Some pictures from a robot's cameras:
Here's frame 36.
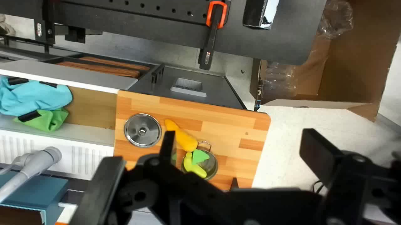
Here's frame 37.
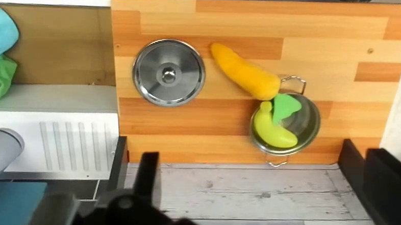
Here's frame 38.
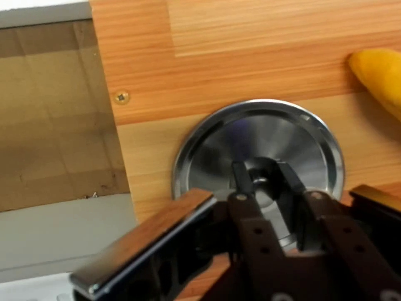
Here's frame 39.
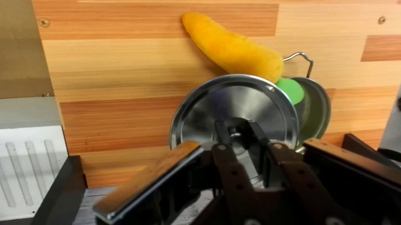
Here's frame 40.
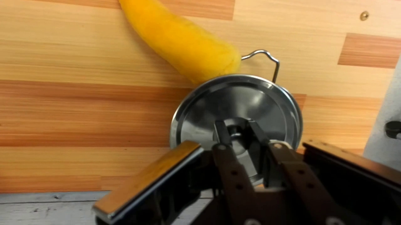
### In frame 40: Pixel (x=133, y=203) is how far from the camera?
From the lens, pixel (x=133, y=203) is about 8.4 centimetres away.

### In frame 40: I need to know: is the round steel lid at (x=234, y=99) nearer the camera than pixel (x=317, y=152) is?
nope

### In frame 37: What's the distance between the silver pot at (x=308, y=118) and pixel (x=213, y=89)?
The direct distance between the silver pot at (x=308, y=118) and pixel (x=213, y=89) works out to 13.7 centimetres.

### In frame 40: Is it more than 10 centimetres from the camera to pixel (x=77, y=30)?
yep

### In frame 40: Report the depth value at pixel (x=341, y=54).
Relative to the camera, pixel (x=341, y=54) sits at a depth of 21.3 centimetres.

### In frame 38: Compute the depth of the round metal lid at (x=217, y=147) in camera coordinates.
The distance from the camera to the round metal lid at (x=217, y=147) comes out to 16.8 centimetres.

